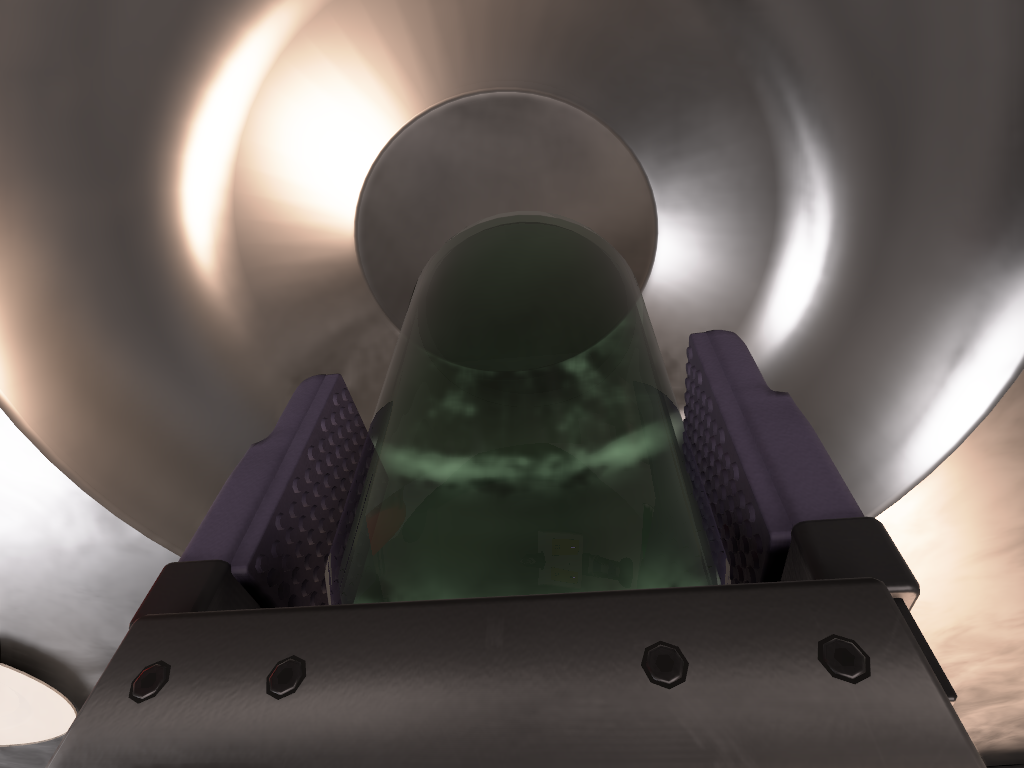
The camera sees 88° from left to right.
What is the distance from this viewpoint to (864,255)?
16.4 cm

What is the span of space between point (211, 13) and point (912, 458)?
0.226m

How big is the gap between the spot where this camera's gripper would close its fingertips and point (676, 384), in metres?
0.115

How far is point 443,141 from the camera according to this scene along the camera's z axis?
0.175 m

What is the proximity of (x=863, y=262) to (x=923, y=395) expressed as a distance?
44mm

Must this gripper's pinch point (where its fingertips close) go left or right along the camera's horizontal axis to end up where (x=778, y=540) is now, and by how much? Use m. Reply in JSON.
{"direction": "right", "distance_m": 0.035}

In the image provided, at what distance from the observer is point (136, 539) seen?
32.2 cm

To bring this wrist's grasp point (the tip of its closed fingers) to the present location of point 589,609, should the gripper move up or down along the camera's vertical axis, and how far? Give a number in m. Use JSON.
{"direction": "down", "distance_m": 0.019}

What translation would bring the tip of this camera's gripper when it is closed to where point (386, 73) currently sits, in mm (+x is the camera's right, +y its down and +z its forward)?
(-39, -98, 25)

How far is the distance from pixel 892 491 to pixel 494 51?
0.591 ft

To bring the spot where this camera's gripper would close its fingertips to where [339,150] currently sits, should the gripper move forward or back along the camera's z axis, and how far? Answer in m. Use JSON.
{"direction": "forward", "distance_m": 0.040}

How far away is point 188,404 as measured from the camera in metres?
0.183

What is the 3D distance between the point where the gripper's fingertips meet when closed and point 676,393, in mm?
116

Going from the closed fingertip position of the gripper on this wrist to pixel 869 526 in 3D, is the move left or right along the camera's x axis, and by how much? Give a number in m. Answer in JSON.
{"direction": "right", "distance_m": 0.045}

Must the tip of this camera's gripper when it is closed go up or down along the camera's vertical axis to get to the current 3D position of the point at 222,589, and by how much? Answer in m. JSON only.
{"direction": "down", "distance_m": 0.024}

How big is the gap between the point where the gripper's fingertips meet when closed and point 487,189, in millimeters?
93

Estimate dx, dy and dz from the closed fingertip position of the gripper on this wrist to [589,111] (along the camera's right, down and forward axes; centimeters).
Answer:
(2.3, -9.5, 3.9)

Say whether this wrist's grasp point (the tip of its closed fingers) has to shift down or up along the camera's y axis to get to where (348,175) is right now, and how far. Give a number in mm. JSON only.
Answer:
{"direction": "up", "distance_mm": 77}

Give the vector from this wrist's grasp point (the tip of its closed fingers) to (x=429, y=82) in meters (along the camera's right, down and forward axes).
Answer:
(-0.027, -0.099, 0.030)

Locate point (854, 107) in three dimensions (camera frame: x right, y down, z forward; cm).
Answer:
(9.1, -7.3, 14.1)
